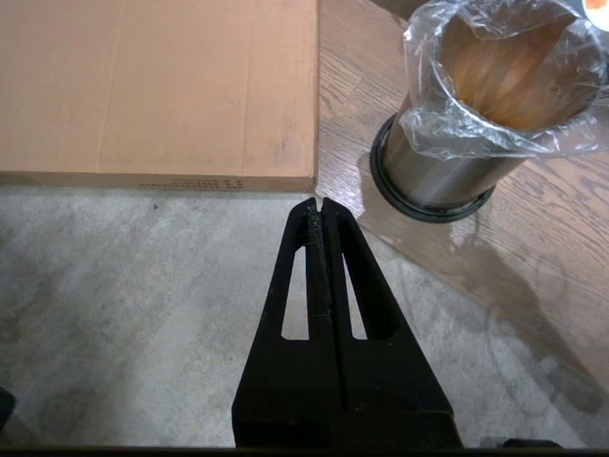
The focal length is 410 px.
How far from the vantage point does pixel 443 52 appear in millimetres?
525

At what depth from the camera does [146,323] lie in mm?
705

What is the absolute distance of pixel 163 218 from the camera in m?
0.750

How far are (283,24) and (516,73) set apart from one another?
426 millimetres

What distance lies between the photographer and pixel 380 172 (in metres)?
0.772

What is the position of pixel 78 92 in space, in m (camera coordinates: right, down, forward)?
(-0.407, -0.243, 0.725)

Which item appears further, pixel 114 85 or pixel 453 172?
pixel 114 85

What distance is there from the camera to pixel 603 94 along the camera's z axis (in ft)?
1.518

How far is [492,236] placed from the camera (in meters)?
0.760

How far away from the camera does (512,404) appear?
68.3cm

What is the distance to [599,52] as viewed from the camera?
474 millimetres

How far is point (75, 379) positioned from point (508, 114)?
810mm

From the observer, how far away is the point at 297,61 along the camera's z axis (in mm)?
769

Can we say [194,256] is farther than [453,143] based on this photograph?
Yes

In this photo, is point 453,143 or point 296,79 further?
point 296,79

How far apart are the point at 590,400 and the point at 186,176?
0.761 metres

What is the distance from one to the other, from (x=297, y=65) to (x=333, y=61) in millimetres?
123

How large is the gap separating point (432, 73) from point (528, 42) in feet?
0.530

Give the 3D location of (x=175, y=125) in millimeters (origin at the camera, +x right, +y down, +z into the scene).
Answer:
(-227, -180, 717)

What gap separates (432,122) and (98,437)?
0.697 meters

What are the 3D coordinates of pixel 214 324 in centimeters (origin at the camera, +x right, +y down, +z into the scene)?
(-15.7, 16.7, 70.7)
